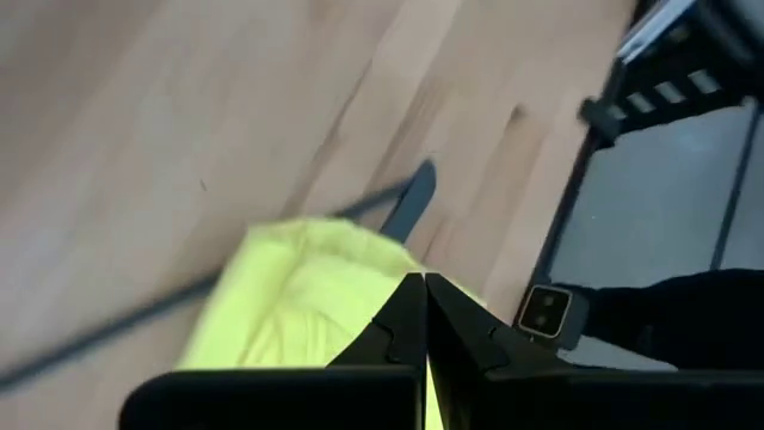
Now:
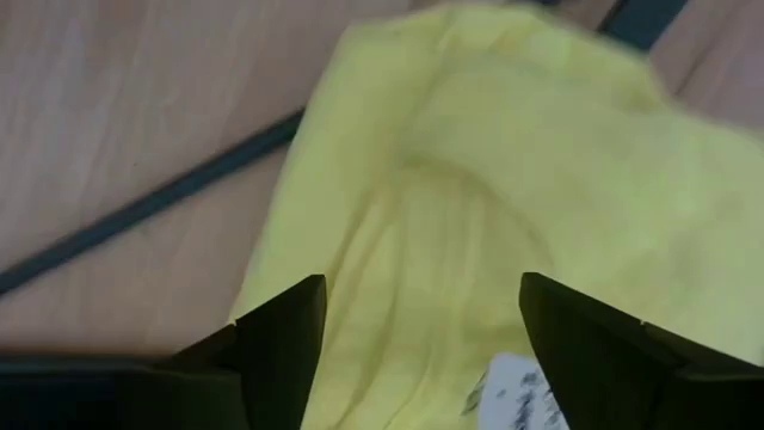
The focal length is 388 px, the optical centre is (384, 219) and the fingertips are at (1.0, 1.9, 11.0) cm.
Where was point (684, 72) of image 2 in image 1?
[424, 250]
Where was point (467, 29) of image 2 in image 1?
[313, 234]
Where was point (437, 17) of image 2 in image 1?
[298, 226]
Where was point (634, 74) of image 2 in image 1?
[396, 255]
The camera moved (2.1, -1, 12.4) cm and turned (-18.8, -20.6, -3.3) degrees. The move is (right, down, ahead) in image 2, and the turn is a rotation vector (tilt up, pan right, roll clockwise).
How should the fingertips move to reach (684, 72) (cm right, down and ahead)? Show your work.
In image 1: (424, 250)
Lens distortion: small
Corrected for the turn = (424, 250) rotated by (18.8, 20.6, 3.3) degrees = (584, 122)
Parallax in x = 584 - 684 = -100 px
Pixels from centre = 584 - 384 = 200 px
Depth = (focal length * move right - pixels from centre * move ahead) / parallax = (388 * 2.1 - 200 * 12.4) / (-100) = (814.8 - 2480) / (-100) = -1665.2 / (-100) = 16.7 cm
Right of the camera: about 13.1 cm
Down from the camera: about -6.4 cm
Offset = (right, down, depth) - fingertips = (13.1, -6.4, 16.7) - (1.0, 1.9, 11.0) = (12.1, -8.3, 5.7) cm
Between the fingers? no
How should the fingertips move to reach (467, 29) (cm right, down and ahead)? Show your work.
In image 1: (313, 234)
Lens distortion: small
Corrected for the turn = (313, 234) rotated by (18.8, 20.6, 3.3) degrees = (458, 102)
Parallax in y = 102 - 29 = 73 px
Pixels from centre = 102 - 219 = -117 px
Depth = (focal length * move down - pixels from centre * move ahead) / parallax = (388 * (-1) - (-117) * 12.4) / 73 = (-388 - (-1450.8)) / 73 = 1062.8 / 73 = 14.6 cm
Right of the camera = (x - centre x) * depth / focal length = (467 - 384) * 14.6 / 388 = 3.1 cm
Down from the camera = (y - centre y) * depth / focal length = (29 - 219) * 14.6 / 388 = -7.1 cm
Offset = (right, down, depth) - fingertips = (3.1, -7.1, 14.6) - (1.0, 1.9, 11.0) = (2.1, -9.0, 3.6) cm
Between the fingers? no
